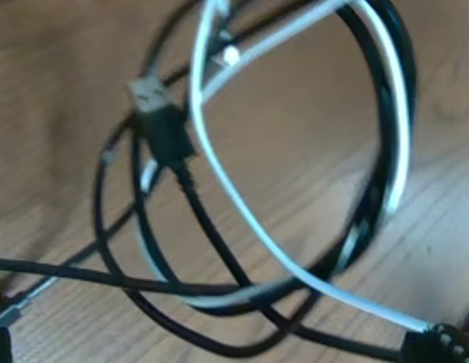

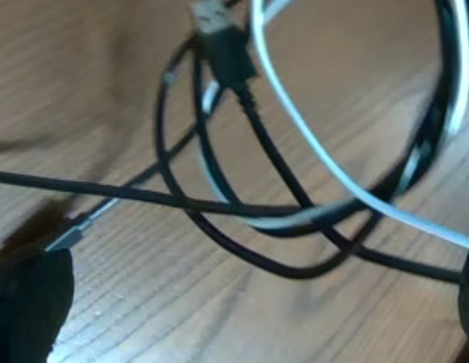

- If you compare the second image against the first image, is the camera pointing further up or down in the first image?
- up
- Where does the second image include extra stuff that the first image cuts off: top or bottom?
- bottom
